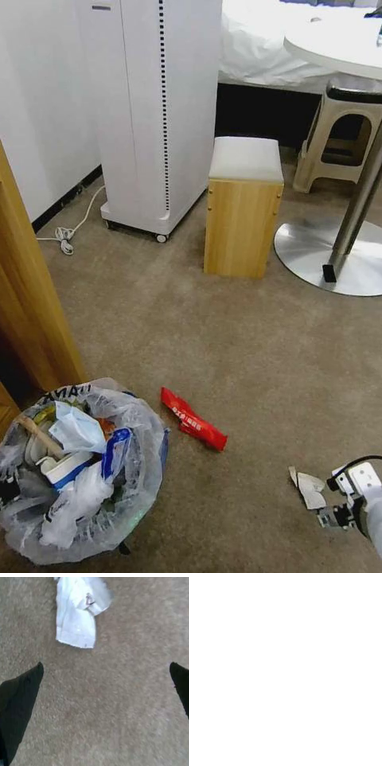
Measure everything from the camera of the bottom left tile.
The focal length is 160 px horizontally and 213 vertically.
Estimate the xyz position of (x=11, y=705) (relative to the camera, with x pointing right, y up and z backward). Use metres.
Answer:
(-0.043, -0.013, -0.080)

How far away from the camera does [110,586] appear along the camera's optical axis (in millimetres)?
194

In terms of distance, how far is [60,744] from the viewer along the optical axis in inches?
7.84

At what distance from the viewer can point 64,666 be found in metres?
0.19

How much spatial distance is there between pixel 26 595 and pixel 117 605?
0.365 feet

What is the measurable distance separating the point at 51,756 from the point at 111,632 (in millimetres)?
143

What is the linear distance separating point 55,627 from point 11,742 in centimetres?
12.8

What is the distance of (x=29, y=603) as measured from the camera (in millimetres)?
180

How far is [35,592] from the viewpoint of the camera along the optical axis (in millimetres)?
180

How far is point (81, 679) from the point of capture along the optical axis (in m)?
0.20

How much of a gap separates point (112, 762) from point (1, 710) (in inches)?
7.07

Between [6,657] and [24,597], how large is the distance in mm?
56

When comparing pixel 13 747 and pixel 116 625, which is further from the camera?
pixel 116 625

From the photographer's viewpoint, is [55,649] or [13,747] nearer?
[13,747]

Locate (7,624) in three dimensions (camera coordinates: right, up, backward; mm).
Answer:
(-99, 41, -176)

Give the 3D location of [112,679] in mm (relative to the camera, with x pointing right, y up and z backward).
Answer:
(24, -8, -207)

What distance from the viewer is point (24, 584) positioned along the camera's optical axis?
6.97 inches

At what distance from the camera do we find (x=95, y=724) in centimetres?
20.7

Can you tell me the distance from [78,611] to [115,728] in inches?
4.98

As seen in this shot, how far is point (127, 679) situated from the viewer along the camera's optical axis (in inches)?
8.34
